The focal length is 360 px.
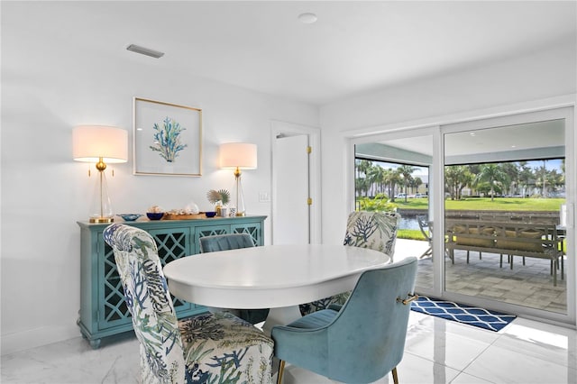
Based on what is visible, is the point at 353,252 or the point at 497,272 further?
the point at 497,272

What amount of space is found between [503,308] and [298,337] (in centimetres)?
277

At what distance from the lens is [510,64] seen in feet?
10.9

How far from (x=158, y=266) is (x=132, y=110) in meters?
2.31

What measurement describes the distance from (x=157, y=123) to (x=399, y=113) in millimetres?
2664

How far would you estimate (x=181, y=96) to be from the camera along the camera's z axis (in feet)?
11.9

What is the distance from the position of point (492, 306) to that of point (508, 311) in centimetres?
14

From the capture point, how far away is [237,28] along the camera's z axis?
2656 millimetres

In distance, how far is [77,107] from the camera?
9.80 feet

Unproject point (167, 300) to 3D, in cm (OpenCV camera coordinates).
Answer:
(-50, 44, 145)

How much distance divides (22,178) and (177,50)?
159 centimetres

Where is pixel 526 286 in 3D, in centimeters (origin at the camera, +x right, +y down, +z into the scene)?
(226, 89, 337)

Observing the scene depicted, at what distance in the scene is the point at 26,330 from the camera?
2734 mm

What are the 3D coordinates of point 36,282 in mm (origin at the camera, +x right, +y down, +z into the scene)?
(-1981, 712, 2791)

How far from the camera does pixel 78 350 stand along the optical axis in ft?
8.82

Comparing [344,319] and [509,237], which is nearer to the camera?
[344,319]

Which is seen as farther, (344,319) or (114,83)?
(114,83)

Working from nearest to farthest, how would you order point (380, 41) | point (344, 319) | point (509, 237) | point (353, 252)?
point (344, 319) < point (353, 252) < point (380, 41) < point (509, 237)

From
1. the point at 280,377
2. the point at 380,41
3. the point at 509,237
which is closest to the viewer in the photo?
the point at 280,377

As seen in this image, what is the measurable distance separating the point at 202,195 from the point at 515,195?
3.12m

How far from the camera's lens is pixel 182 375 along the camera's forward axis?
147 centimetres

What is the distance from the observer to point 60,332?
288 cm

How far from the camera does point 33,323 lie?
9.11 feet
